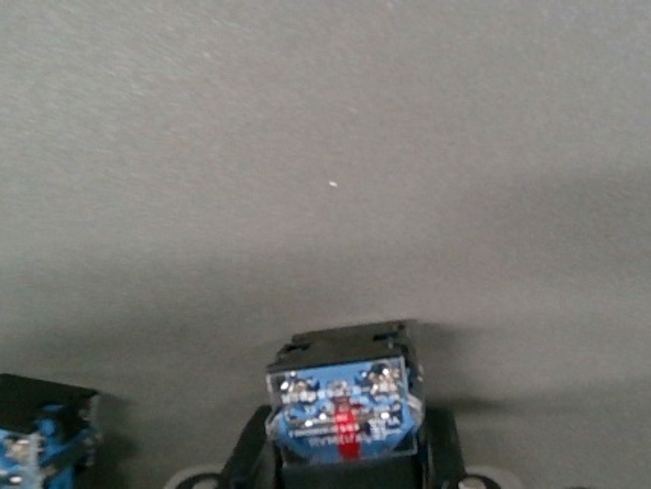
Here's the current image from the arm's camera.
lens-to-surface at (624, 61) distance ... 14 cm.
closer: the surface at (381, 182) or the surface at (164, 404) ... The surface at (381, 182).
farther of the surface at (363, 22) and the surface at (64, 403) ... The surface at (64, 403).
